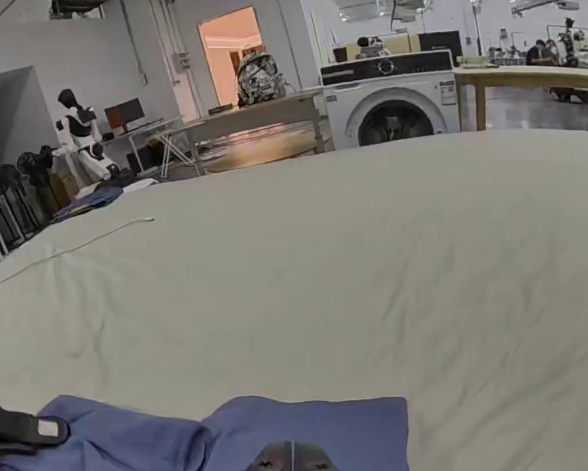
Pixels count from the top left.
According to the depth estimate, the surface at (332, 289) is 44.1 cm from the camera.
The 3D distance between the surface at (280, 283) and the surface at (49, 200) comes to 518.4 cm.
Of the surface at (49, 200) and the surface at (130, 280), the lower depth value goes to the surface at (130, 280).
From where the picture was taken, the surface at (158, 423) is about 27.9 cm away.
